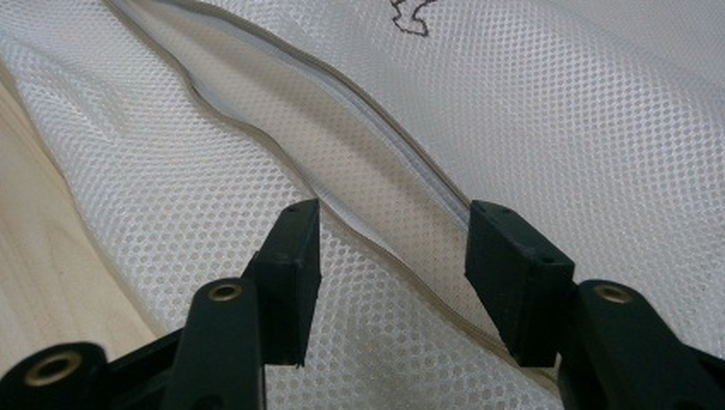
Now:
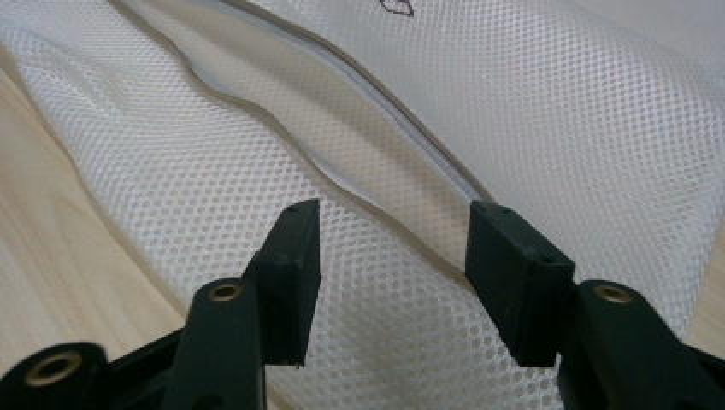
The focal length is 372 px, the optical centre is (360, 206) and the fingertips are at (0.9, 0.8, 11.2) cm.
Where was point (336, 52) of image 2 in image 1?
[341, 79]
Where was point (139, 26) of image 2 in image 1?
[143, 41]
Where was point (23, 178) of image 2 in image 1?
[16, 203]
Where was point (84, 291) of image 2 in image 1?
[74, 329]
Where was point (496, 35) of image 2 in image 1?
[515, 57]
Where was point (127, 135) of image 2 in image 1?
[125, 160]
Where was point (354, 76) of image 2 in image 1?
[359, 103]
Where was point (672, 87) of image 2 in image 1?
[683, 109]
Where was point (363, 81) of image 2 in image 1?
[368, 108]
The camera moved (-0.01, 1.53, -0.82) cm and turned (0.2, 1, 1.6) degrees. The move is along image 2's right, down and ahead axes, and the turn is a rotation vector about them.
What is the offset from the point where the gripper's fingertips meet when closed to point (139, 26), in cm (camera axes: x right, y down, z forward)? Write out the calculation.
In image 1: (143, 41)
Lens distortion: small
Without the rotation = (143, 41) rotated by (-0.2, -1, -1.6) degrees = (130, 47)
Disparity in y = 47 - 26 = 21 px
Pixels from centre = 47 - 206 = -159 px
Depth = (focal length × move down - pixels from centre × move ahead) / disparity = (372 × 1.53 - (-159) × (-0.82)) / 21 = (569.16 - 130.38) / 21 = 438.78 / 21 = 20.9 cm
Right of the camera ≈ -12.6 cm
Down from the camera ≈ -10.2 cm
Offset = (right, down, depth) - fingertips = (-12.6, -10.2, 20.9) - (0.9, 0.8, 11.2) = (-13.5, -11.0, 9.7) cm
Would the fingertips close on that exact spot? no
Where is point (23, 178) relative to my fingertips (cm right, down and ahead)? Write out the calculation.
In image 1: (16, 203)
Lens distortion: small
Without the rotation = (16, 203) rotated by (-0.2, -1, -1.6) degrees = (4, 214)
Disparity in y = 214 - 178 = 36 px
Pixels from centre = 214 - 206 = 8 px
Depth = (focal length × move down - pixels from centre × move ahead) / disparity = (372 × 1.53 - 8 × (-0.82)) / 36 = (569.16 - (-6.56)) / 36 = 575.72 / 36 = 16.0 cm
Right of the camera ≈ -14.7 cm
Down from the camera ≈ -1.2 cm
Offset = (right, down, depth) - fingertips = (-14.7, -1.2, 16.0) - (0.9, 0.8, 11.2) = (-15.6, -2.0, 4.8) cm
Would the fingertips close on that exact spot? no
